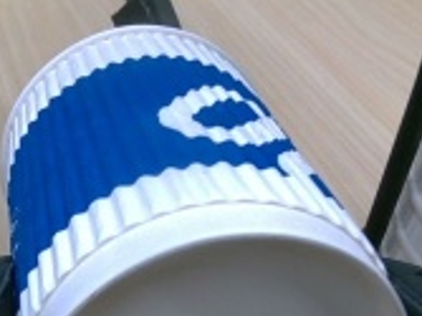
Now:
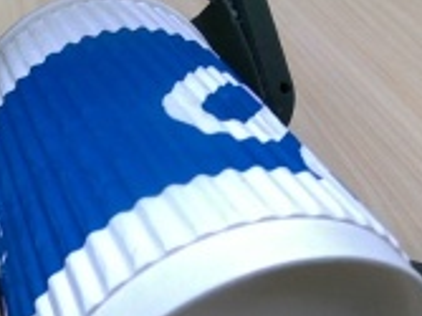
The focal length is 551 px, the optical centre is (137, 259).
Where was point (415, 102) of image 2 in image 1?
[348, 78]
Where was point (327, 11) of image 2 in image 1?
out of view
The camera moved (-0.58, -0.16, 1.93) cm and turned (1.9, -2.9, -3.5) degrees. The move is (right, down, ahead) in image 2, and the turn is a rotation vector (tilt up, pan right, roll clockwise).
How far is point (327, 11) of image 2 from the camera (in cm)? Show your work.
In image 1: out of view, so can't triangulate
Depth ~ 36.8 cm
